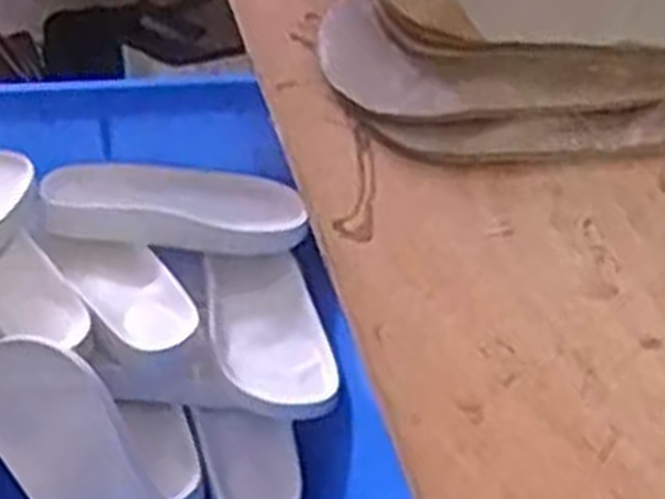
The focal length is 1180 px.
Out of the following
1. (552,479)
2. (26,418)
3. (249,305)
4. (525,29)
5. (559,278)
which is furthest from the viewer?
(249,305)

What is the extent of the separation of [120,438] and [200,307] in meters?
0.137

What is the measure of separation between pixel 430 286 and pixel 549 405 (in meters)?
0.064

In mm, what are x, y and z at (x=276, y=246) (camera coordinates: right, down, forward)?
(-49, -3, 1032)

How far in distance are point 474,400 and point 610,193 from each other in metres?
0.116

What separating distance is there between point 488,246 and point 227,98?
0.621 meters

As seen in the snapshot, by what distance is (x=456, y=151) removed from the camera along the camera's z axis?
0.492 meters

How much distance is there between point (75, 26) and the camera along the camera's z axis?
1.217m

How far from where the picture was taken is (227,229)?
1033 mm

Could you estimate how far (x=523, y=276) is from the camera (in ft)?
1.500

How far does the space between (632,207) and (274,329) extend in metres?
0.536

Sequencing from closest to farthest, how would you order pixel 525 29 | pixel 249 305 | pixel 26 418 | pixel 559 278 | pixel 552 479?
pixel 552 479
pixel 559 278
pixel 525 29
pixel 26 418
pixel 249 305

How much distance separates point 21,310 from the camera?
96.8 cm

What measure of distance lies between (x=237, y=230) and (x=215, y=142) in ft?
0.276

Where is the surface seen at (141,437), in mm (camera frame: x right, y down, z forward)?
(-155, 152, 945)

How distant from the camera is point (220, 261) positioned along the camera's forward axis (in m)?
1.034

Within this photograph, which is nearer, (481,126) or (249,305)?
(481,126)

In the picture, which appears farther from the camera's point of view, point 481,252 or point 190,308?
point 190,308

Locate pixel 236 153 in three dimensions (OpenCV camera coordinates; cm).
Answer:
(-8.6, -8.6, 105.0)

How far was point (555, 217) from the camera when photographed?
477 mm

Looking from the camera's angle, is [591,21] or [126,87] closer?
[591,21]

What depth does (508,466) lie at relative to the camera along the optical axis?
0.408 meters

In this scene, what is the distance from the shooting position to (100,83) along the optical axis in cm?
105.3
